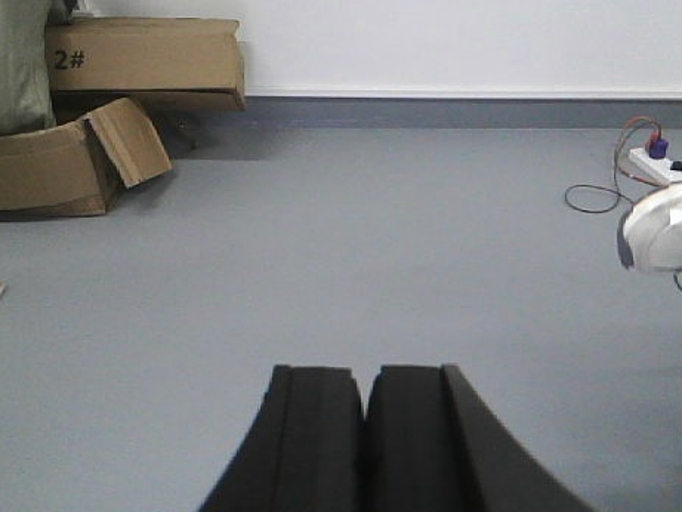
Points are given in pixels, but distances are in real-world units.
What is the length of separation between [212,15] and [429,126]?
2.493 ft

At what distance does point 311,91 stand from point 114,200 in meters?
0.711

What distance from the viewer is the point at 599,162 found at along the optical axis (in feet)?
7.171

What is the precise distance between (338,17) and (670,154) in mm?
1096

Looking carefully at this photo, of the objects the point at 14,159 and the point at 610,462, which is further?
the point at 14,159

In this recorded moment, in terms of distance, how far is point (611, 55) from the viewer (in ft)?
7.321

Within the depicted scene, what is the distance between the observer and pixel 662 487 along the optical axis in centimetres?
122.2

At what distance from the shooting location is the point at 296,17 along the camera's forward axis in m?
2.181

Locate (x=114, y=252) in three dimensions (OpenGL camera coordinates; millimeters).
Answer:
(-543, 9, -1788)

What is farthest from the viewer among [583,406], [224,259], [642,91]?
[642,91]

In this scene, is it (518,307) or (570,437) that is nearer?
(570,437)

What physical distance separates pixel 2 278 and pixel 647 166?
1.742 m

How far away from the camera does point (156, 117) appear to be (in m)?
2.223

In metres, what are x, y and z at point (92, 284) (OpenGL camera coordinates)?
(-0.558, -0.064, -1.682)

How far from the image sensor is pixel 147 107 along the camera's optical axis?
6.830ft

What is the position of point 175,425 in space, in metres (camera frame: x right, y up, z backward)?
(-0.294, -0.301, -1.336)

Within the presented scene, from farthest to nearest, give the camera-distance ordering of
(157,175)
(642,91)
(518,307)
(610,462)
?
(642,91), (157,175), (518,307), (610,462)

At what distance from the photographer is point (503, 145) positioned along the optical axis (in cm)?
227.6

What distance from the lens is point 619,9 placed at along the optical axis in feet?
7.036

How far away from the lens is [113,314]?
1.592m

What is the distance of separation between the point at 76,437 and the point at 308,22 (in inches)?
54.70

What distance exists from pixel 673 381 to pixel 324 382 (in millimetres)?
1480

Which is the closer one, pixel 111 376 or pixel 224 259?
pixel 111 376
